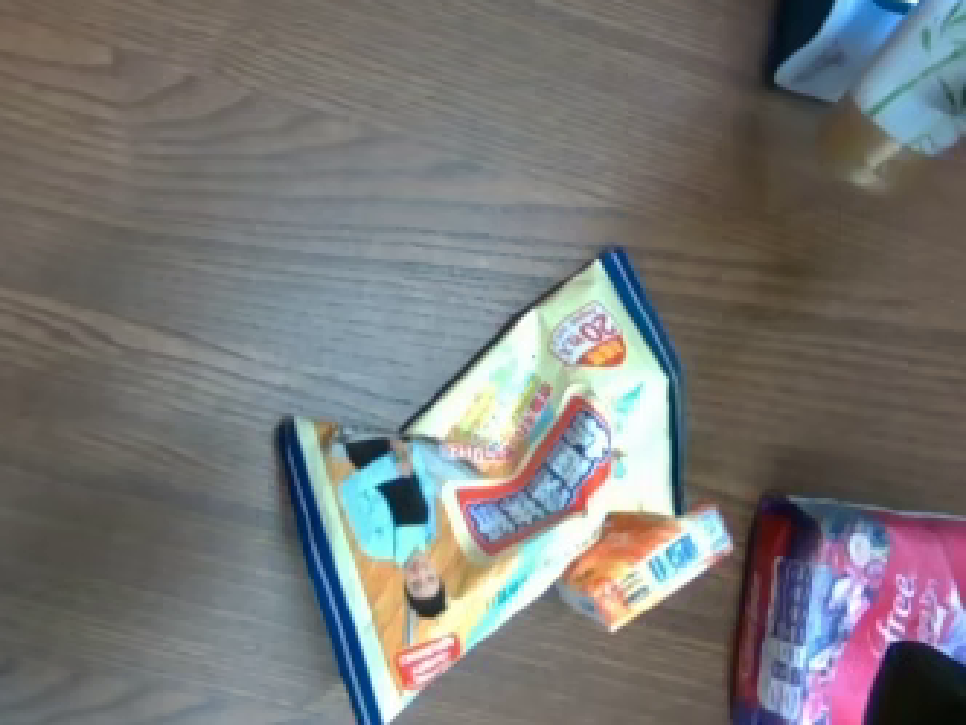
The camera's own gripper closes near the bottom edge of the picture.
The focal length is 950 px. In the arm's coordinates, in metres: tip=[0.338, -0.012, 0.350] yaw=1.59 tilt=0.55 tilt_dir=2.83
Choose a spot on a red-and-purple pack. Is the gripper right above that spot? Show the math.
Red-and-purple pack: pixel (868, 577)
Going straight down, the gripper lands at: (202, 472)
Error right in the image ≈ 0.306 m
Error up in the image ≈ -0.045 m
Image right, in the arm's axes = (cos(yaw), sin(yaw)) = (cos(1.59), sin(1.59)) = (-0.019, 1.000)
Image up, in the arm's axes = (-sin(yaw), cos(yaw)) = (-1.000, -0.019)
Move = error right × image right + error up × image up = 0.306 × (-0.019, 1.000) + (-0.045) × (-1.000, -0.019) = (0.039, 0.307) m
Goal = tip + move = (0.338, -0.012) + (0.039, 0.307) = (0.377, 0.295) m
Distance to move = √(0.039² + 0.307²) = 0.309 m
Lined up (within 0.02 m)? 0.309 ≥ 0.02, so no
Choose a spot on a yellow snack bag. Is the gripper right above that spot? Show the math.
Yellow snack bag: pixel (449, 508)
Going straight down, the gripper lands at: (202, 472)
Error right in the image ≈ 0.107 m
Error up in the image ≈ -0.012 m
Image right, in the arm's axes = (cos(yaw), sin(yaw)) = (cos(1.59), sin(1.59)) = (-0.019, 1.000)
Image up, in the arm's axes = (-sin(yaw), cos(yaw)) = (-1.000, -0.019)
Move = error right × image right + error up × image up = 0.107 × (-0.019, 1.000) + (-0.012) × (-1.000, -0.019) = (0.010, 0.107) m
Goal = tip + move = (0.338, -0.012) + (0.010, 0.107) = (0.348, 0.095) m
Distance to move = √(0.010² + 0.107²) = 0.107 m
Lined up (within 0.02 m)? 0.107 ≥ 0.02, so no
